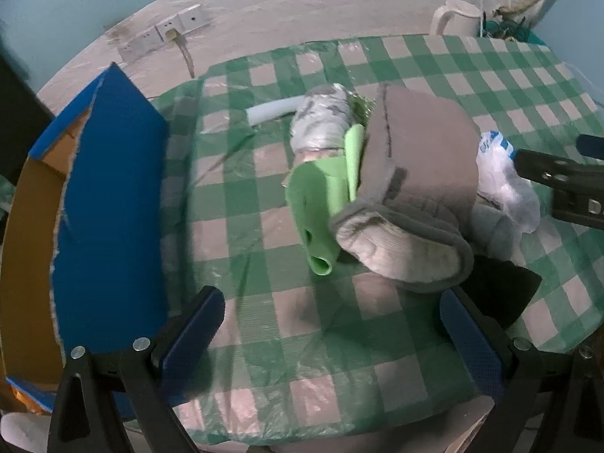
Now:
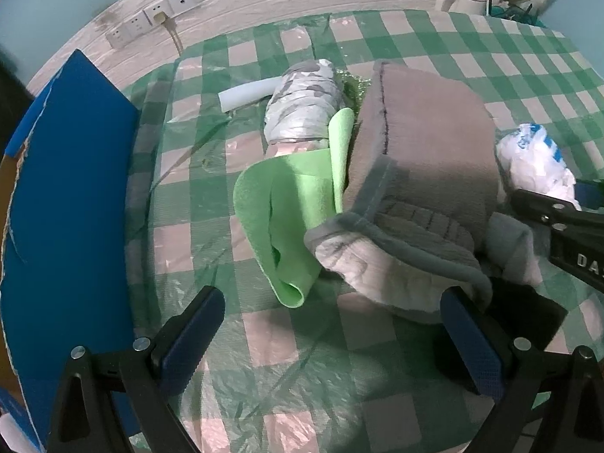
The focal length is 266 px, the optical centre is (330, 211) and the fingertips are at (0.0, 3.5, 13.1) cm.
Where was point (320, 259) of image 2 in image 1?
[340, 241]
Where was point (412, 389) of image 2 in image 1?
[418, 352]
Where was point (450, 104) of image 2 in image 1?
[441, 119]
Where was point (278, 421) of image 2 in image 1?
[303, 386]
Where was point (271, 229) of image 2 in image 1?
[305, 216]
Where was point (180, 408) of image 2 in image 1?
[212, 380]
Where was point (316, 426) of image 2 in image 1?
[336, 389]
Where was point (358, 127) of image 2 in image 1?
[367, 139]
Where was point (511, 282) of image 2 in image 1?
[493, 259]
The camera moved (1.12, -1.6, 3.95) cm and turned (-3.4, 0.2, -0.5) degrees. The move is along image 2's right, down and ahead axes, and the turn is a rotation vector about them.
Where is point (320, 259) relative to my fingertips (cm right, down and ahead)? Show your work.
Same point in image 1: (340, 241)
Lens distortion: small
Without the rotation = (340, 241) rotated by (3.4, -0.2, 0.5) degrees = (339, 225)
Parallax in y = 225 - 259 = -34 px
Pixels from centre = 225 - 211 = 14 px
Depth = (focal length * move down - pixels from centre * move ahead) / parallax = (266 * (-1.6) - 14 * 3.95) / (-34) = (-425.6 - 55.3) / (-34) = -480.9 / (-34) = 14.1 cm
Right of the camera = (x - centre x) * depth / focal length = (320 - 330) * 14.1 / 266 = -0.5 cm
Down from the camera = (y - centre y) * depth / focal length = (259 - 211) * 14.1 / 266 = 2.5 cm
Offset = (right, down, depth) - fingertips = (-0.5, 2.5, 14.1) - (0.0, 3.5, 13.1) = (-0.5, -1.0, 1.0) cm
Is that point where the fingertips would close? maybe
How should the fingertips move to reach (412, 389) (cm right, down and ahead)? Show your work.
Same point in image 1: (418, 352)
Lens distortion: too large to triangulate
Depth by eye ≈ 12.7 cm
Right of the camera ≈ 4.9 cm
Down from the camera ≈ 10.7 cm
Offset = (right, down, depth) - fingertips = (4.9, 10.7, 12.7) - (0.0, 3.5, 13.1) = (4.9, 7.2, -0.4) cm
Is that point where the fingertips would close? no
